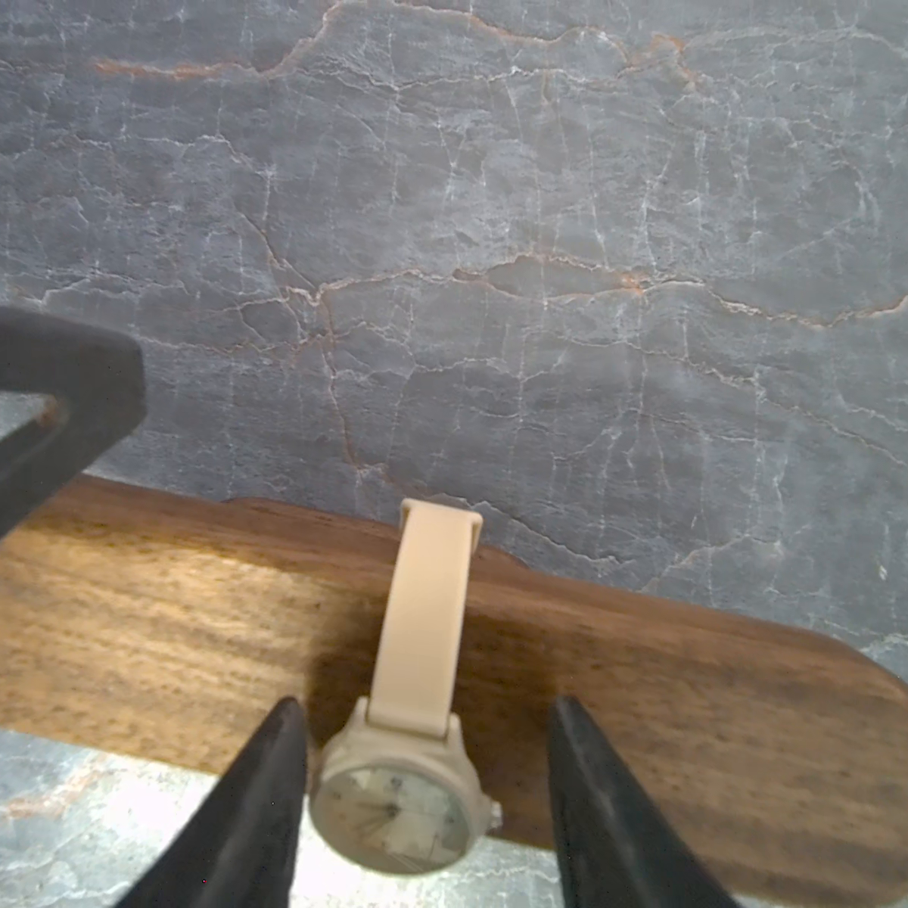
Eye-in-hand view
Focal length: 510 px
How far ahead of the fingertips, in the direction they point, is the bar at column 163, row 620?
Around 1.0 cm to go.

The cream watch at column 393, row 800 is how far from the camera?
Its depth is about 8.1 cm.

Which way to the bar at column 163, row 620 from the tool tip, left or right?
It's left for the bar at column 163, row 620.

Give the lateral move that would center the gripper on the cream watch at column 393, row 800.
From here, 0.5 cm left.

